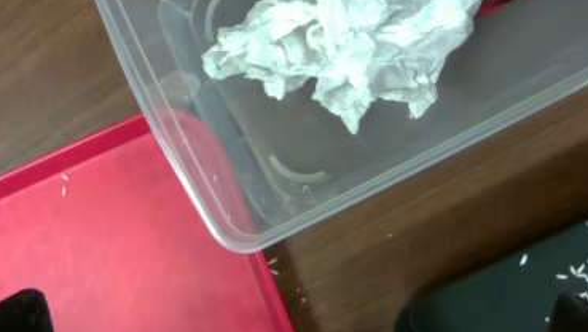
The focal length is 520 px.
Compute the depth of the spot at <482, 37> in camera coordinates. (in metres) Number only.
0.320
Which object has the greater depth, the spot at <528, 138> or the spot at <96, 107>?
spot at <96, 107>
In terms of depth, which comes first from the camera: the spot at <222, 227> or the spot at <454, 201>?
spot at <222, 227>
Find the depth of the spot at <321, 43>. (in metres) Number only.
0.306
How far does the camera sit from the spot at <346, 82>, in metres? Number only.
0.307
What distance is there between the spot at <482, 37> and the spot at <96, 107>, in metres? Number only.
0.275
